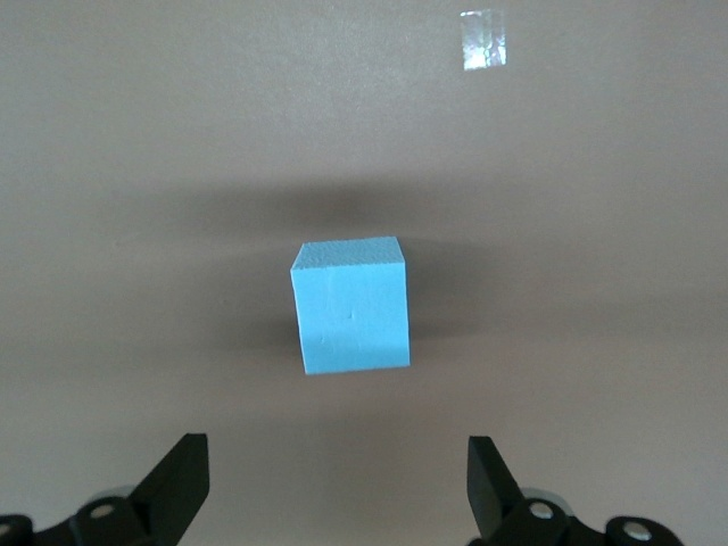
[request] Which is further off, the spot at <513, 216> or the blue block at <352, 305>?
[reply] The spot at <513, 216>.
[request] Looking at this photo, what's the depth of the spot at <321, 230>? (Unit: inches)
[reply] About 11.1 inches.
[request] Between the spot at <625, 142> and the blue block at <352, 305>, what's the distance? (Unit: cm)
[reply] About 19.8 centimetres.
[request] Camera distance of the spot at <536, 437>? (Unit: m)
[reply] About 0.343 metres.
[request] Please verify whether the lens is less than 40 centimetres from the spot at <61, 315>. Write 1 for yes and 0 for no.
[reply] 1
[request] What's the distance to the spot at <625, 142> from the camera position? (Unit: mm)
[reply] About 272 millimetres.
